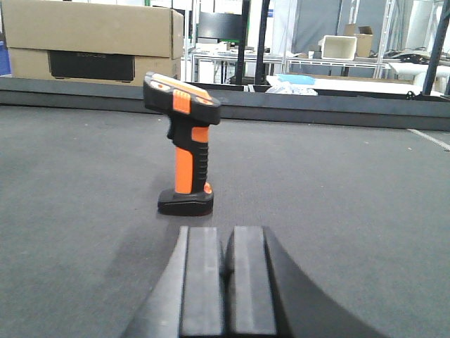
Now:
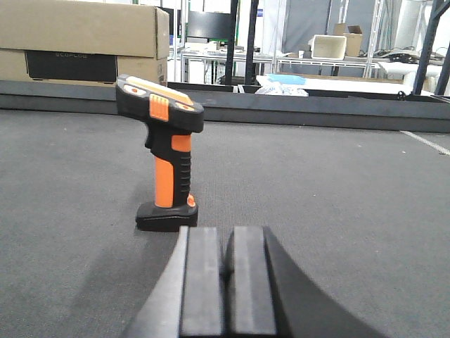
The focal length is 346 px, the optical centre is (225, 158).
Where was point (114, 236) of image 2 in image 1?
[139, 219]
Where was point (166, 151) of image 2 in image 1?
[187, 141]
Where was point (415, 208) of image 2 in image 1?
[418, 199]
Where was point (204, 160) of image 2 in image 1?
[217, 154]
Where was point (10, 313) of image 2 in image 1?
[52, 280]
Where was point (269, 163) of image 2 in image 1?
[279, 158]
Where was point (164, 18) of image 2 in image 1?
[179, 20]
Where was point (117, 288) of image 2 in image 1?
[143, 261]
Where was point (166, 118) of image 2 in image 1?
[188, 111]
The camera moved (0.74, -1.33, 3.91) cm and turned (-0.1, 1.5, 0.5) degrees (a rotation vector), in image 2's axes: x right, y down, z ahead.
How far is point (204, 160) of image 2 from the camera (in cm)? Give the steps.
In image 1: (217, 154)
Lens distortion: small
Without the rotation = (217, 154) rotated by (0.1, -1.5, -0.5) degrees = (208, 154)
Disparity in y = 154 - 160 = -6 px, too small to triangulate
Estimated depth: about 68.5 cm
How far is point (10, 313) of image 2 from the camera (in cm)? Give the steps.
In image 1: (52, 280)
Lens distortion: small
Without the rotation = (52, 280) rotated by (0.1, -1.5, -0.5) degrees = (42, 283)
Disparity in x = 42 - 10 = 32 px
Pixels from centre = 42 - 225 = -183 px
Depth = (focal length * move right - pixels from centre * move ahead) / disparity = (346 * 0.74 - (-183) * 3.91) / 32 = (256.04 - (-715.53)) / 32 = 971.57 / 32 = 30.4 cm
